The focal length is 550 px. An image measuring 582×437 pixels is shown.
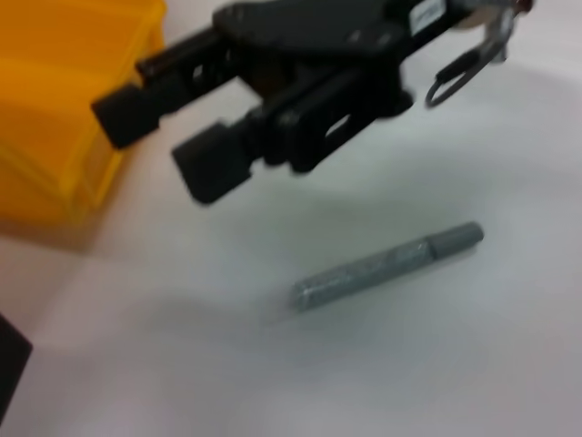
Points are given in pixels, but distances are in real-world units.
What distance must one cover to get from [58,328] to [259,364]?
0.332 ft

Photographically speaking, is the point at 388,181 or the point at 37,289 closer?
the point at 37,289

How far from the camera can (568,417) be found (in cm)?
26.9

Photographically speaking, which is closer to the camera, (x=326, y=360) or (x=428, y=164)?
(x=326, y=360)

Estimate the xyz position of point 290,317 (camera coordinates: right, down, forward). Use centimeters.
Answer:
(0.3, 5.0, 28.6)

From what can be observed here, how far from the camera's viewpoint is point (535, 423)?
0.874 feet

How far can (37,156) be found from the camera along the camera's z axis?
32.7cm

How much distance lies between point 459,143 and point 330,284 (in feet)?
0.446

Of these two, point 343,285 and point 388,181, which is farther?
point 388,181

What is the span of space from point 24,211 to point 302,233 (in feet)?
0.469

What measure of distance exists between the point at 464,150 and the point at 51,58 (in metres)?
0.264

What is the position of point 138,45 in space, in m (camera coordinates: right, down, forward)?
(-0.079, -0.095, 0.302)

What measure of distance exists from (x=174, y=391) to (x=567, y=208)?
0.247m

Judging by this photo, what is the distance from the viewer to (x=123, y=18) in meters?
0.314

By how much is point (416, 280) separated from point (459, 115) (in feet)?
0.427

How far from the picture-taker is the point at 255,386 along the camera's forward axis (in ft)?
0.876

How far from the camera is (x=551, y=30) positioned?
421 mm

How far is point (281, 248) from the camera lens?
12.08 inches

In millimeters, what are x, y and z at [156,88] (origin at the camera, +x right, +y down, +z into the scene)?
(-43, -45, 189)

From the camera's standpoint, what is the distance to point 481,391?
27.3cm

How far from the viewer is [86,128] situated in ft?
0.900
